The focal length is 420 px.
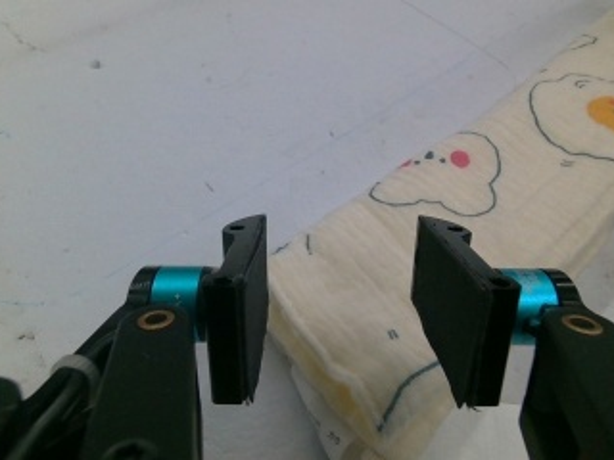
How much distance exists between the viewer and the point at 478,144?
17.2cm

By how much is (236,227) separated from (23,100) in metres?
0.166

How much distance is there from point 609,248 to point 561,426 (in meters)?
0.151

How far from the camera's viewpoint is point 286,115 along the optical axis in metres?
0.207

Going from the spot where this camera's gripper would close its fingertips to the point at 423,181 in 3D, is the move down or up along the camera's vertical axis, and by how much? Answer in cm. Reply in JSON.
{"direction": "up", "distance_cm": 2.5}

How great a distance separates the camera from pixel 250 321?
0.250 ft

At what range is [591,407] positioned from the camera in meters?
0.053

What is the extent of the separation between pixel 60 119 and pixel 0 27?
0.087 meters

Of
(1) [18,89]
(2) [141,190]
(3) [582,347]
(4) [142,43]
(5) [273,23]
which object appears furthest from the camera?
(5) [273,23]

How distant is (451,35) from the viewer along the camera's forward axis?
0.276 metres

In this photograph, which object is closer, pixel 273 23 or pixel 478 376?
pixel 478 376

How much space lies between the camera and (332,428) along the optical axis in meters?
0.116

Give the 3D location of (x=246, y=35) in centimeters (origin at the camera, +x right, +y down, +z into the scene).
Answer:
(-3.6, -11.5, 24.4)

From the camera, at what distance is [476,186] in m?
0.157

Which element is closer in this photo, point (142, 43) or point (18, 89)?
point (18, 89)

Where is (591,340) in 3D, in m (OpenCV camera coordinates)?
(0.044, 0.017, 0.064)

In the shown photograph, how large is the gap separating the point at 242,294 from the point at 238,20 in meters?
0.232

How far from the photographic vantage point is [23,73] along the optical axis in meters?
0.203

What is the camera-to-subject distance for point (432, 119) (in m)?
0.219

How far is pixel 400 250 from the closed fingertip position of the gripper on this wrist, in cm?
3.4

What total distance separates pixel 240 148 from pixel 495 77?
166 millimetres

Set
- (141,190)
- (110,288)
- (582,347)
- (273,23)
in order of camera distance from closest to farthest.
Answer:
1. (582,347)
2. (110,288)
3. (141,190)
4. (273,23)

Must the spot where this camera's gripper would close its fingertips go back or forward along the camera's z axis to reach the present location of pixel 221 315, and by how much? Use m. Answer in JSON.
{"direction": "back", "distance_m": 0.041}

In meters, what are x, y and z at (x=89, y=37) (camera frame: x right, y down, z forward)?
(-0.121, -0.107, 0.226)

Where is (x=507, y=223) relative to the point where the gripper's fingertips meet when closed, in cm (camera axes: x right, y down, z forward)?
(6.1, -0.9, 3.3)

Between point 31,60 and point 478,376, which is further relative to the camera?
point 31,60

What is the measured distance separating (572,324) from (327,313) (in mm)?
65
